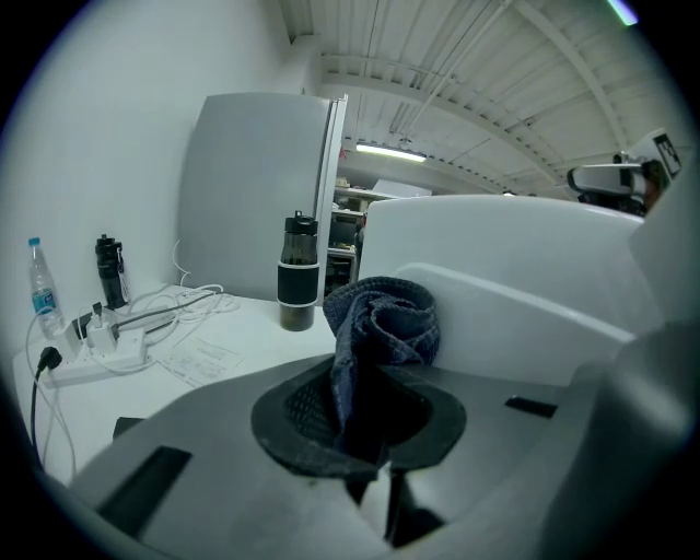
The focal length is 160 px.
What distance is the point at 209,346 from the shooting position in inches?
9.87

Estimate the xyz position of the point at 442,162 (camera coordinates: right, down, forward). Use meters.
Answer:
(1.951, -2.388, 2.873)

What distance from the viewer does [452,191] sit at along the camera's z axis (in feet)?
10.81

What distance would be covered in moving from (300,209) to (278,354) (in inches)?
17.12

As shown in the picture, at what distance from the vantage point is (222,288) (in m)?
0.46

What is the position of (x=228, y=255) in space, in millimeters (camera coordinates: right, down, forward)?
(-421, -64, 490)

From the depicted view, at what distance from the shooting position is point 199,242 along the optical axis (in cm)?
45.2

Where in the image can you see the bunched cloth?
(381, 323)

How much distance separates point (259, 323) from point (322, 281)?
26.0 centimetres

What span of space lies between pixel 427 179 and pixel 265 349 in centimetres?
416.1

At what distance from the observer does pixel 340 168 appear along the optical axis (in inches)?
128.25

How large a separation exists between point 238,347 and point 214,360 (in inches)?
2.15

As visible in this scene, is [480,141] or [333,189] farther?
[480,141]

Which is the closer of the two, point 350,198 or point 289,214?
point 289,214

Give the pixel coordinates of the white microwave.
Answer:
[514, 263]

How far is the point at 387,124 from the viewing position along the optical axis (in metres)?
2.08

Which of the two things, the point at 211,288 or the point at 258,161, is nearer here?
the point at 258,161

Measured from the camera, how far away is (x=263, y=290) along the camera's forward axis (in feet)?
1.78

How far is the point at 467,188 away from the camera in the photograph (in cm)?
326.7
